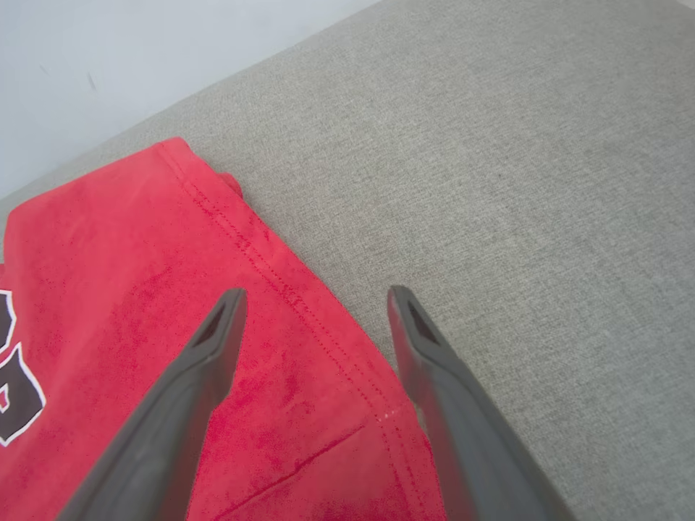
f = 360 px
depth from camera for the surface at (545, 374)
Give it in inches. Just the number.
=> 5.2
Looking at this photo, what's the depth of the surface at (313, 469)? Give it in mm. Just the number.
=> 126
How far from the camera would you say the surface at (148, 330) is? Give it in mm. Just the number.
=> 170
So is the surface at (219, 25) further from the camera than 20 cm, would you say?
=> yes
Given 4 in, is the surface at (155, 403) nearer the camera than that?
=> yes
